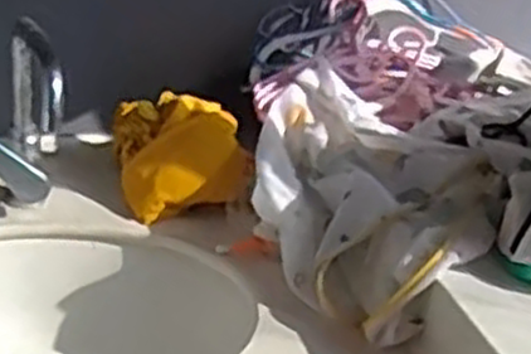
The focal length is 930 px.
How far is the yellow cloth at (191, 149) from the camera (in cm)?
118.1
